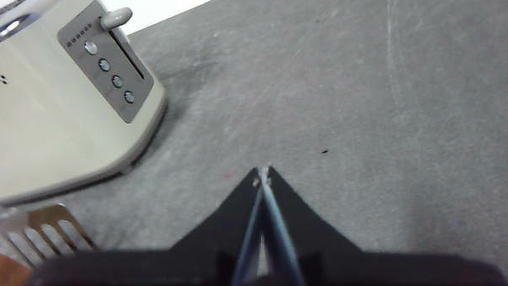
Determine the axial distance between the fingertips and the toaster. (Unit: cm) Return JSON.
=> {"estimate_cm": 21.7}
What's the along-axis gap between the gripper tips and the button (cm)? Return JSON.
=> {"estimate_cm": 26.0}
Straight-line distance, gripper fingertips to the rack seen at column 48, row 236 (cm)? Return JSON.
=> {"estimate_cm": 30.5}
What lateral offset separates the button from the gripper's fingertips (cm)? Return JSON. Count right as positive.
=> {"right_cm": -16.6}
